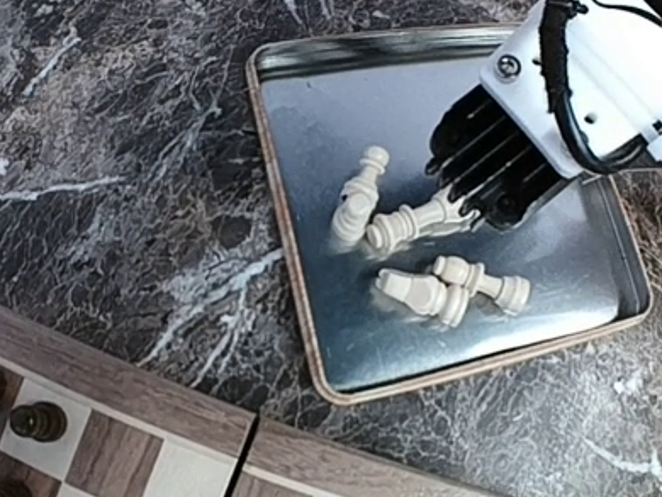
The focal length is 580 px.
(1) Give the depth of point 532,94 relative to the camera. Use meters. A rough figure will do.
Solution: 0.14 meters
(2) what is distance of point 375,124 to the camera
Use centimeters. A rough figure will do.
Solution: 28 centimeters
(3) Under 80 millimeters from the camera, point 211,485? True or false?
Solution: false
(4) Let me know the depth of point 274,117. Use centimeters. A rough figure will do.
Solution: 27 centimeters
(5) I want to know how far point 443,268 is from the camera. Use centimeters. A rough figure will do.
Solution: 25 centimeters
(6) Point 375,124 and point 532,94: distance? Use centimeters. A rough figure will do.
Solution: 14 centimeters
